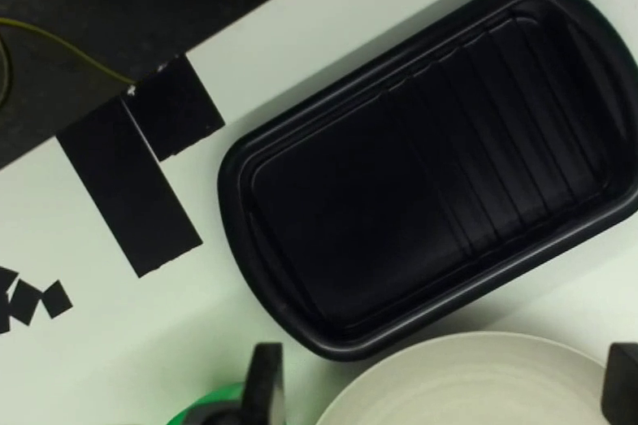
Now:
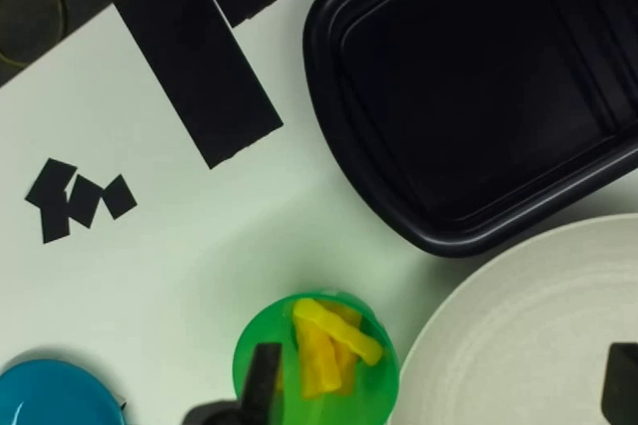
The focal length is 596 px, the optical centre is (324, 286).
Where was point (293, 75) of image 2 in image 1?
[211, 204]
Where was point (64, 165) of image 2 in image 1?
[7, 270]
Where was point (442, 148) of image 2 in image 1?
[336, 267]
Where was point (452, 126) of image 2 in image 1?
[344, 249]
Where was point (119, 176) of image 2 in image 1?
[57, 282]
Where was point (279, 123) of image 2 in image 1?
[199, 241]
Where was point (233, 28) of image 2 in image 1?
[160, 162]
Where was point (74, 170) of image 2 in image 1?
[16, 275]
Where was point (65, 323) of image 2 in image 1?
[3, 409]
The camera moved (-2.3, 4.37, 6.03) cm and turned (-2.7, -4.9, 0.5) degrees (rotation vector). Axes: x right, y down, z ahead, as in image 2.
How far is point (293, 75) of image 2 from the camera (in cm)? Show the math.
In image 1: (211, 204)
Lens distortion: small
Corrected for the turn = (211, 204) rotated by (2.7, 4.9, -0.5) degrees = (262, 177)
Parallax in y = 177 − 75 = 102 px
Pixels from centre = 177 − 286 = -109 px
Depth = (focal length × move down − pixels from centre × move ahead) ÷ parallax = (596 × 4.37 − (-109) × 6.03) ÷ 102 = (2604.52 − (-657.27)) ÷ 102 = 3261.79 ÷ 102 = 32.0 cm
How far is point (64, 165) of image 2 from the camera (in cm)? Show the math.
In image 1: (7, 270)
Lens distortion: small
Corrected for the turn = (7, 270) rotated by (2.7, 4.9, -0.5) degrees = (69, 245)
Parallax in y = 245 − 165 = 80 px
Pixels from centre = 245 − 286 = -41 px
Depth = (focal length × move down − pixels from centre × move ahead) ÷ parallax = (596 × 4.37 − (-41) × 6.03) ÷ 80 = (2604.52 − (-247.23)) ÷ 80 = 2851.75 ÷ 80 = 35.6 cm
